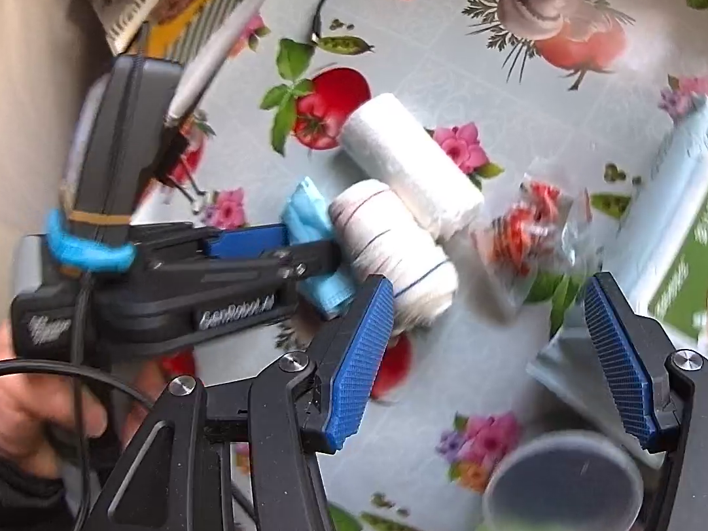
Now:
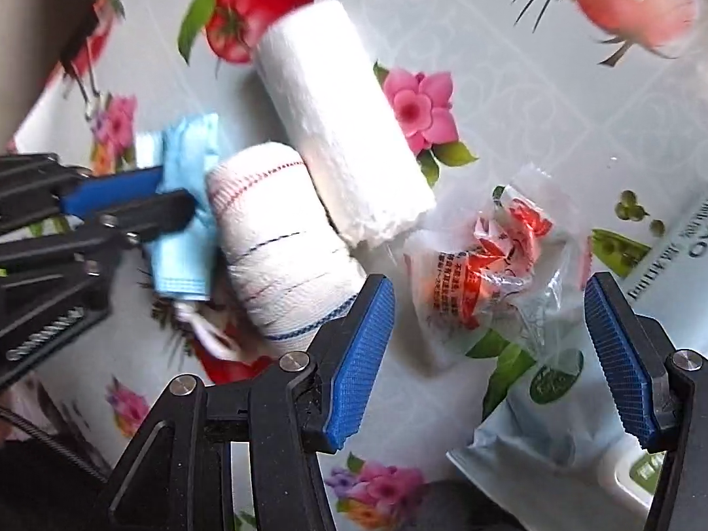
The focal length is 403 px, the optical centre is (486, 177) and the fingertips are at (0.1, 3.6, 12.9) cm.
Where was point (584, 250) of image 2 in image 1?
[584, 200]
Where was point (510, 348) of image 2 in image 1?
[560, 286]
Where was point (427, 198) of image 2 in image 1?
[478, 196]
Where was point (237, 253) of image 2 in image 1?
[360, 248]
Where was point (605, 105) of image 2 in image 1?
[579, 114]
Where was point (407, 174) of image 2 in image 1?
[462, 182]
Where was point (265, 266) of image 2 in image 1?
[381, 250]
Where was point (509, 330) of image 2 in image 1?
[551, 265]
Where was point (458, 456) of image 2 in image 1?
[535, 367]
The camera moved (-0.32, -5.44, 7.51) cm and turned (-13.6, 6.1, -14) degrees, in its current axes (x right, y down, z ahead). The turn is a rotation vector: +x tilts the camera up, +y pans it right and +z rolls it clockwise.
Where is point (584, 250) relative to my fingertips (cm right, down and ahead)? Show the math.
In image 1: (584, 200)
Lens distortion: small
Without the rotation = (584, 200) rotated by (13.6, -6.1, 14) degrees = (544, 123)
Parallax in y = 123 - 250 = -127 px
Pixels from centre = 123 - 177 = -54 px
Depth = (focal length · move down - pixels from centre · move ahead) / parallax = (403 · (-5.44) - (-54) · 7.51) / (-127) = (-2192.32 - (-405.54)) / (-127) = -1786.78 / (-127) = 14.1 cm
Right of the camera = (x - centre x) · depth / focal length = (584 - 486) · 14.1 / 403 = 3.4 cm
Down from the camera = (y - centre y) · depth / focal length = (250 - 177) · 14.1 / 403 = 2.6 cm
From the fingertips = (right, down, depth) - fingertips = (3.4, 2.6, 14.1) - (0.1, 3.6, 12.9) = (3.3, -1.0, 1.2) cm
Between the fingers? maybe
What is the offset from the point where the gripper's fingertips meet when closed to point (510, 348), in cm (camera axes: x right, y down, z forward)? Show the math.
In image 1: (560, 286)
Lens distortion: small
Without the rotation = (560, 286) rotated by (13.6, -6.1, 14) degrees = (499, 197)
Parallax in y = 197 - 348 = -151 px
Pixels from centre = 197 - 177 = 20 px
Depth = (focal length · move down - pixels from centre · move ahead) / parallax = (403 · (-5.44) - 20 · 7.51) / (-151) = (-2192.32 - 150.2) / (-151) = -2342.52 / (-151) = 15.5 cm
Right of the camera ≈ 1.0 cm
Down from the camera ≈ 7.0 cm
From the fingertips = (right, down, depth) - fingertips = (1.0, 7.0, 15.5) - (0.1, 3.6, 12.9) = (0.9, 3.4, 2.6) cm
Between the fingers? no
